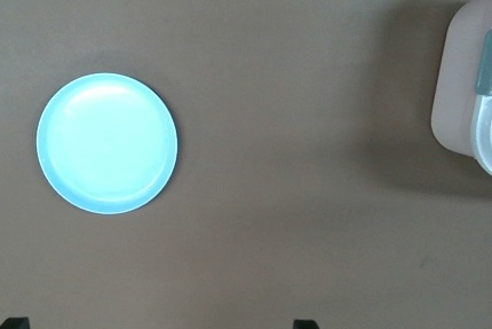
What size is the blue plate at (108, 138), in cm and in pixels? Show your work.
Physical size: about 18.5 cm
Opposite edges: (106, 73), (106, 213)
Size in pixels = 213 - 73 = 140 px
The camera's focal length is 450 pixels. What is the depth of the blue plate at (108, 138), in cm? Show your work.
Depth = focal length * physical size / size in pixels = 450 * 18.5 / 140 = 59.5 cm
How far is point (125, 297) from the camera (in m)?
0.639
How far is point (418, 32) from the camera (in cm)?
57.3
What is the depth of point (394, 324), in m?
0.646
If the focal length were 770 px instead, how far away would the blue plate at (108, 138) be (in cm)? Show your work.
Depth = focal length * physical size / size in pixels = 770 * 18.5 / 140 = 101.8 cm
